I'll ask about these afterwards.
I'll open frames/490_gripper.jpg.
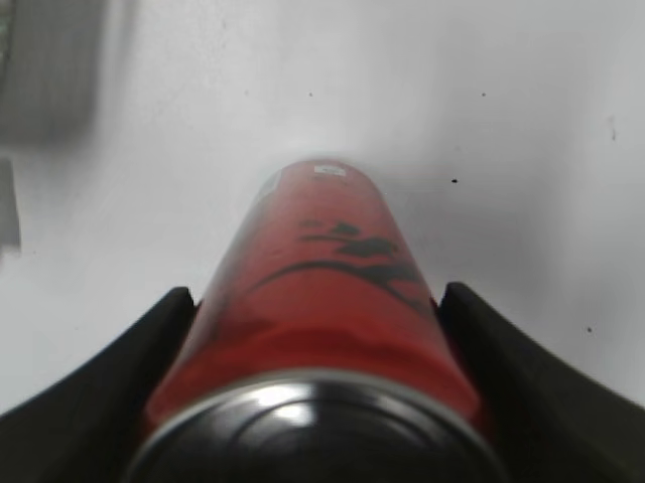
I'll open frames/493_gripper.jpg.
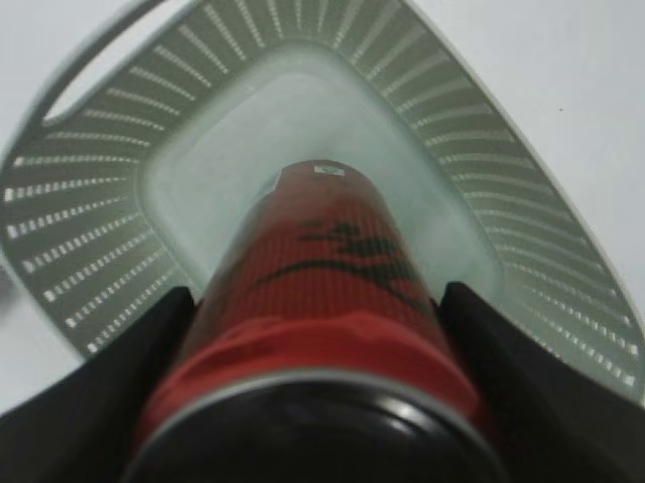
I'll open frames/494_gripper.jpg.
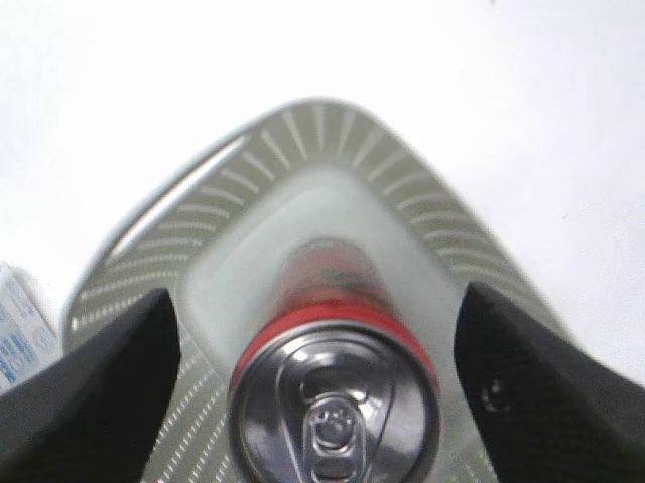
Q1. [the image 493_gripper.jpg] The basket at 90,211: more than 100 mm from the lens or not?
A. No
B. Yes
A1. B. Yes

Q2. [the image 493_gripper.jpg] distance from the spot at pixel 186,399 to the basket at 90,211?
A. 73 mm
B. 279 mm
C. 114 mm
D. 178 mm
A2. D. 178 mm

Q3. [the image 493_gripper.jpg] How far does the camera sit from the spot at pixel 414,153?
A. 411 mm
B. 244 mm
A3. B. 244 mm

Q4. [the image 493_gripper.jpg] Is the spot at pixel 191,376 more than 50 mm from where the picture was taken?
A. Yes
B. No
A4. A. Yes

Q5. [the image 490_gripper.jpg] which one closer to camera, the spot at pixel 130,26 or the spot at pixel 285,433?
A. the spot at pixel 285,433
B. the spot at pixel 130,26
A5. A. the spot at pixel 285,433

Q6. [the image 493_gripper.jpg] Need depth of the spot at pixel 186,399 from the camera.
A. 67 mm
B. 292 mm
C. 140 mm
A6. A. 67 mm

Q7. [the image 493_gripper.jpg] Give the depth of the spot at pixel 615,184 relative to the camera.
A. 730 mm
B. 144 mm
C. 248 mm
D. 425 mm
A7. C. 248 mm

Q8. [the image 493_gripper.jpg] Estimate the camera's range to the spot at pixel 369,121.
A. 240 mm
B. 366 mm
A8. A. 240 mm

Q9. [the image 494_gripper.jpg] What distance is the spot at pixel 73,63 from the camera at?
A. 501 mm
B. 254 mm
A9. B. 254 mm

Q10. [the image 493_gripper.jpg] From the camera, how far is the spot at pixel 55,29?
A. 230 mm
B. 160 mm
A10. A. 230 mm

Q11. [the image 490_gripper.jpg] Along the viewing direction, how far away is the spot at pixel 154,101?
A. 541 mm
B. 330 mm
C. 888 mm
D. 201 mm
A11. D. 201 mm

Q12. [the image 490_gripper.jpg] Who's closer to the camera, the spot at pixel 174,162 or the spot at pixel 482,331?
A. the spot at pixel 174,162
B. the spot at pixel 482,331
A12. B. the spot at pixel 482,331

